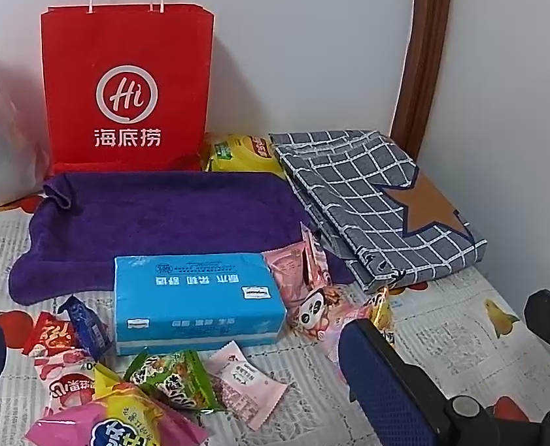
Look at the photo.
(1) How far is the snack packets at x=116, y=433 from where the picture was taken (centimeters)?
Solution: The distance from the camera to the snack packets at x=116, y=433 comes out to 22.0 centimeters.
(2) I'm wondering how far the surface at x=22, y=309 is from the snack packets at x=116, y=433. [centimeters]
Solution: The surface at x=22, y=309 lies at a distance from the snack packets at x=116, y=433 of about 21.3 centimeters.
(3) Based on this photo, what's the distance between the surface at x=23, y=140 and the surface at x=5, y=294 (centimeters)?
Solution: The vector from the surface at x=23, y=140 to the surface at x=5, y=294 has a length of 24.3 centimeters.
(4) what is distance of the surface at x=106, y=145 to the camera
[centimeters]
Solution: Along the camera's viewing axis, the surface at x=106, y=145 is 52.5 centimeters out.
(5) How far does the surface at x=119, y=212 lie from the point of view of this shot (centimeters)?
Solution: From the lens, the surface at x=119, y=212 is about 52.1 centimeters away.
